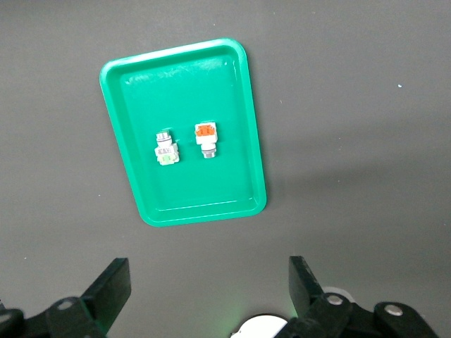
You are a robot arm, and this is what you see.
displacement to the green tray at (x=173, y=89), fingertip origin, gripper axes
In centimetres, please. No need to be exact. Seen from the gripper's frame, the fingertips reach the green tray by moving 9 centimetres left, 18 centimetres up and 36 centimetres forward.
